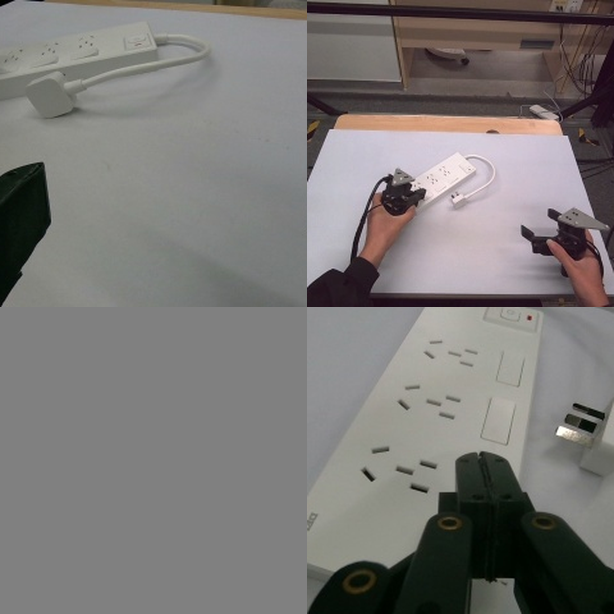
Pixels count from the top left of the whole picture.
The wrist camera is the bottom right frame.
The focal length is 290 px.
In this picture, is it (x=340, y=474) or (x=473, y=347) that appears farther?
(x=473, y=347)

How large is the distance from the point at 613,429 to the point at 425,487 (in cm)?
9.7

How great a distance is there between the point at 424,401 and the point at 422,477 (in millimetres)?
46

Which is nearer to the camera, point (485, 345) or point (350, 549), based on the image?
point (350, 549)

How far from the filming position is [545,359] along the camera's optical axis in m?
0.225

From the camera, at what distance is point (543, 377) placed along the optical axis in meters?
0.212

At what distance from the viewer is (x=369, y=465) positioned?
126 mm

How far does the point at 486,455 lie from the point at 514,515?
32 millimetres

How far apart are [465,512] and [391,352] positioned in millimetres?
166

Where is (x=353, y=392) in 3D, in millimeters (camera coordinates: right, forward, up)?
(-69, 182, 44)

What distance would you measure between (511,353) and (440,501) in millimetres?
129

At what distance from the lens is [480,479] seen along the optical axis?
0.090m

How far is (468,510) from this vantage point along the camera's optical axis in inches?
3.12

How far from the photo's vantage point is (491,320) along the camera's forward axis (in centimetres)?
19.9

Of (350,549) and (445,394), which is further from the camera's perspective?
(445,394)

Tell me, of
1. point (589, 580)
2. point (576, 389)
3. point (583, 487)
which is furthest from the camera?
point (576, 389)

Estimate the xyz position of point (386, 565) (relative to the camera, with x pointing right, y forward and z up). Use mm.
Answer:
(-27, 105, -39)

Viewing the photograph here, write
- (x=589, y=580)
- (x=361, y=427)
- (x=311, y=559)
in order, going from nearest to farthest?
(x=589, y=580) < (x=311, y=559) < (x=361, y=427)

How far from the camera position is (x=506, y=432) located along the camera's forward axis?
0.147 metres

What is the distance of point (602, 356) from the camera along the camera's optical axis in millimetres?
237

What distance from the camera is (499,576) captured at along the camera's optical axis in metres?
0.082

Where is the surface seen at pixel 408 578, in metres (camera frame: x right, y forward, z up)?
(-0.010, 0.055, -0.023)
